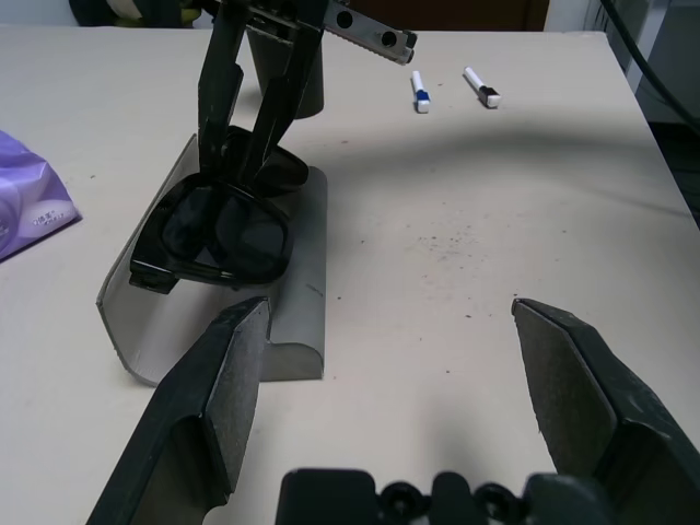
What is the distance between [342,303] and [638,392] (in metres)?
0.156

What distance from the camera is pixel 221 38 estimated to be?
0.180 meters

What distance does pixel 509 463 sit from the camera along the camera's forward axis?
0.154 meters

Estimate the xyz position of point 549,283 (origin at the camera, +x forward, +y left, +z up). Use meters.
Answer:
(0.222, -0.102, -0.011)

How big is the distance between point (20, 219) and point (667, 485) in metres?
0.327

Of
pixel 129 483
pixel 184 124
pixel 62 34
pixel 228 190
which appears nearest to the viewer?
pixel 129 483

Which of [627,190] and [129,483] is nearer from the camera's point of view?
[129,483]

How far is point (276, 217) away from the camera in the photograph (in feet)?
0.600

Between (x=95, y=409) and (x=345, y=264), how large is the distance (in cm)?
13.8

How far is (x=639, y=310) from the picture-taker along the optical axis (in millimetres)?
205

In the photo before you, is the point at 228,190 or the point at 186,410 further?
the point at 228,190

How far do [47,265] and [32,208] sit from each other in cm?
3.8

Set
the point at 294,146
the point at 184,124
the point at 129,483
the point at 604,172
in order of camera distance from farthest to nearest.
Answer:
1. the point at 184,124
2. the point at 294,146
3. the point at 604,172
4. the point at 129,483

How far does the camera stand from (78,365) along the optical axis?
0.203m

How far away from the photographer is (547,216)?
26.7 centimetres

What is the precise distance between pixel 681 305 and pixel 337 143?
0.873ft

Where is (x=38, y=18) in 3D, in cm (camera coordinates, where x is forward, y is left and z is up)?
(189.8, 138.2, 107.6)

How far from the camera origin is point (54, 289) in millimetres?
246

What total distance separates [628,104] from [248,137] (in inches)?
14.47

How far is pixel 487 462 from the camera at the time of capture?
155 millimetres

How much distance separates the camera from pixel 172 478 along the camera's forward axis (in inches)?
2.78

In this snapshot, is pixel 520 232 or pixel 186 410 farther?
pixel 520 232

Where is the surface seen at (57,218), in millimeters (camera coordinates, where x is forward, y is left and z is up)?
(282, 194, 29)
